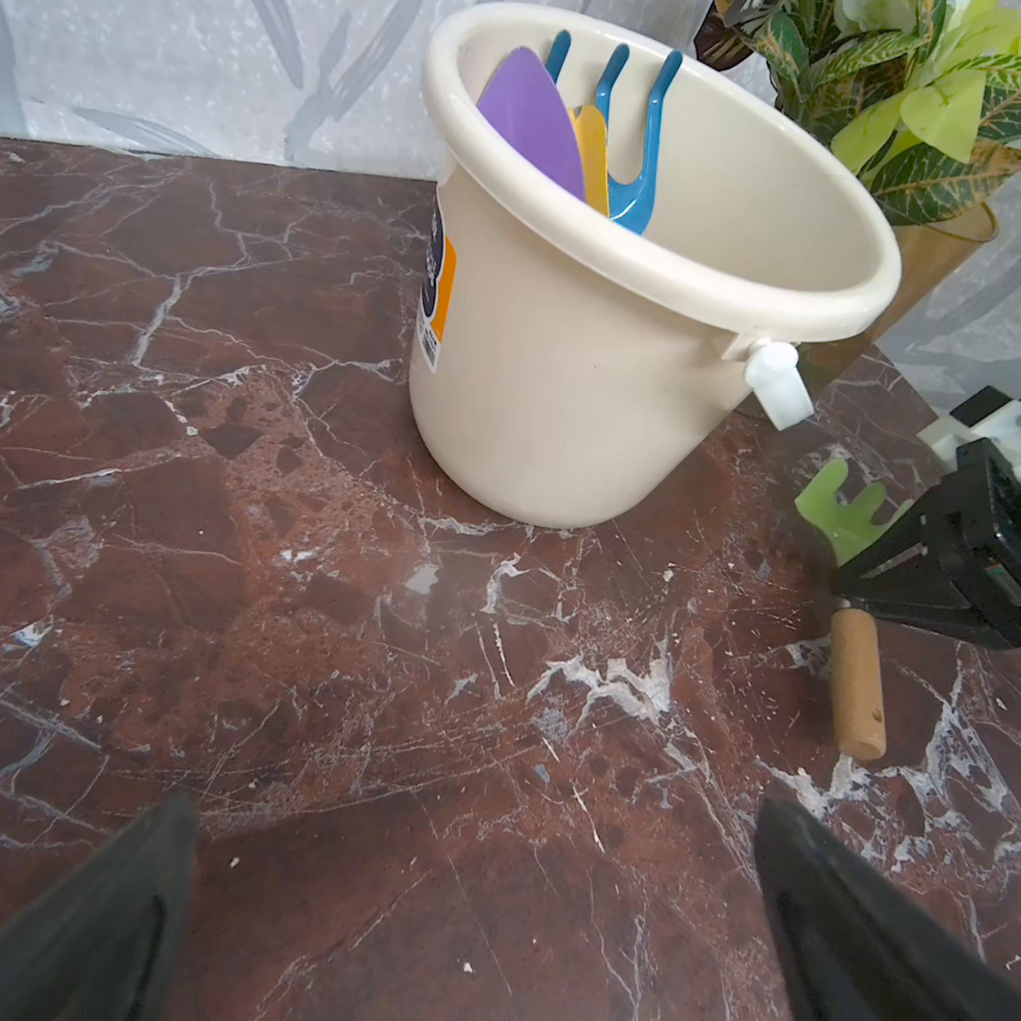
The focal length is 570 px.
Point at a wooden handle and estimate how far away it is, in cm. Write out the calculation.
Position in the image: (856, 686)
Endpoints: (852, 608), (861, 760)
Size in pixels = sqrt((861 - 852)^2 + (760 - 608)^2) = 152 px
Actual size: about 8.1 cm
Distance = focal length * actual size / size in pixels = 570 * 8.1 / 152 = 30.4 cm
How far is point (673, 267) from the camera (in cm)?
18.0
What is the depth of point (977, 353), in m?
0.592
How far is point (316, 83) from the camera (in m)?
0.473
